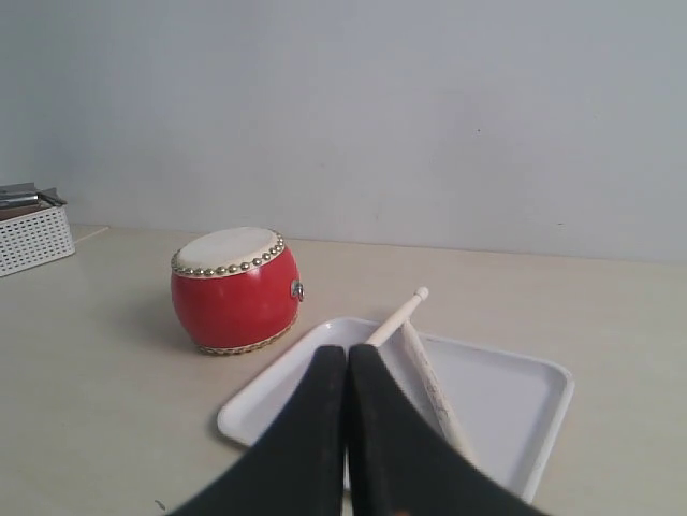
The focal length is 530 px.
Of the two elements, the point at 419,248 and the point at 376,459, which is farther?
the point at 419,248

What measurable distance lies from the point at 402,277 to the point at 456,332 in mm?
143

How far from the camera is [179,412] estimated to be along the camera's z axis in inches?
19.08

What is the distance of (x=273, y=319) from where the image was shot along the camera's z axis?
1.709 feet

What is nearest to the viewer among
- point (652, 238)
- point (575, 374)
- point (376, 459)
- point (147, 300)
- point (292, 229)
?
point (376, 459)

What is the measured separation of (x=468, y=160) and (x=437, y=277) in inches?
5.91

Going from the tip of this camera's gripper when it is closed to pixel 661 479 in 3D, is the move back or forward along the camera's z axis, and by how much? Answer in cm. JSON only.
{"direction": "forward", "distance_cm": 23.0}

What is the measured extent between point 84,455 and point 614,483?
0.411 meters

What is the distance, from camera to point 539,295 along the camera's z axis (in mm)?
586

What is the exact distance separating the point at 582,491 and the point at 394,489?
351 mm

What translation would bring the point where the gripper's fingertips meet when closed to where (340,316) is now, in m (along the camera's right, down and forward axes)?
(-0.004, 0.061, 0.482)

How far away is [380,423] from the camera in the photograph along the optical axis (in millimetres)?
83

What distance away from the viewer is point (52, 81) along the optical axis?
92.2 centimetres

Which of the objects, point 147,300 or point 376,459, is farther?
point 147,300

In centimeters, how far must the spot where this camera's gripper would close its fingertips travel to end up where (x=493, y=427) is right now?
33.5

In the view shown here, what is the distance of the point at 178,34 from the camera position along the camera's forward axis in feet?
2.501

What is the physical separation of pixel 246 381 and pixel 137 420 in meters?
0.101

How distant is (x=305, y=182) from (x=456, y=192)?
0.747 ft

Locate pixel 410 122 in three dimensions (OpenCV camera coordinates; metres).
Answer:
(0.086, -0.140, 0.667)

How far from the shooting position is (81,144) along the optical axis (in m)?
0.966

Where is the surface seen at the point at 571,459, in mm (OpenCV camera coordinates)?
(161, 159, 375)

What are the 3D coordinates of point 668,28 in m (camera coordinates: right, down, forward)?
(0.310, -0.195, 0.508)

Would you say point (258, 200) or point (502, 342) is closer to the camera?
point (502, 342)

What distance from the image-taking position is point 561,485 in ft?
1.173

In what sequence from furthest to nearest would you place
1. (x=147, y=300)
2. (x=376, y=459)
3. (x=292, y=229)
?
(x=292, y=229) → (x=147, y=300) → (x=376, y=459)

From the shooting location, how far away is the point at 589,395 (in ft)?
1.409

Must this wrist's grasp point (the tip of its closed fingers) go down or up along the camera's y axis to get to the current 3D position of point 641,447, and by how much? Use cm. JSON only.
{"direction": "down", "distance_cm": 11.8}
